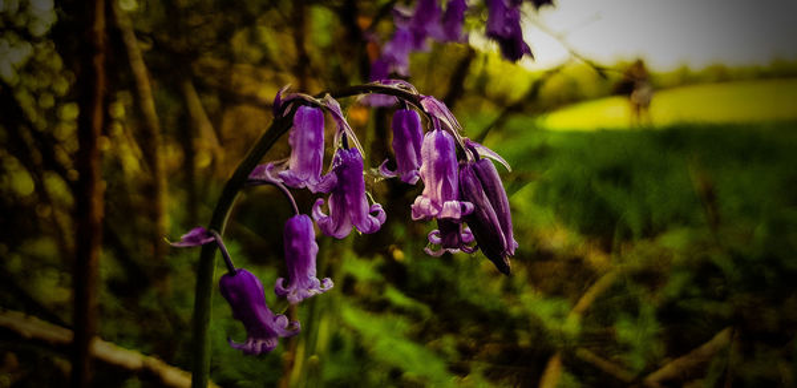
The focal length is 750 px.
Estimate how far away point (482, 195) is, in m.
0.17
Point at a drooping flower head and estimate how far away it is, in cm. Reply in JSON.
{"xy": [488, 210], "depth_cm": 16.5}
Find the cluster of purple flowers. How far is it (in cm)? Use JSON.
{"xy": [351, 206], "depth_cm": 17.3}
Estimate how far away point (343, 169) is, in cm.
17.1
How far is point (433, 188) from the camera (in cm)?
16.5
